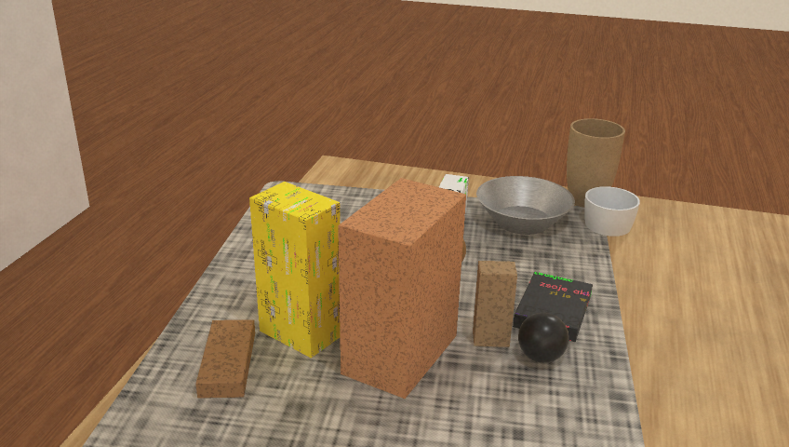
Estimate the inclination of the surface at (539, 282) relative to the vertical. approx. 90 deg
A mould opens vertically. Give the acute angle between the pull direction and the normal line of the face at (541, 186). approx. 53 deg
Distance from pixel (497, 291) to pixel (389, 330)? approx. 4.4 inches
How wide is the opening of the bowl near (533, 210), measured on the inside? approx. 4.1 inches
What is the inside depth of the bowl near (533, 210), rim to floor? approx. 1.1 inches
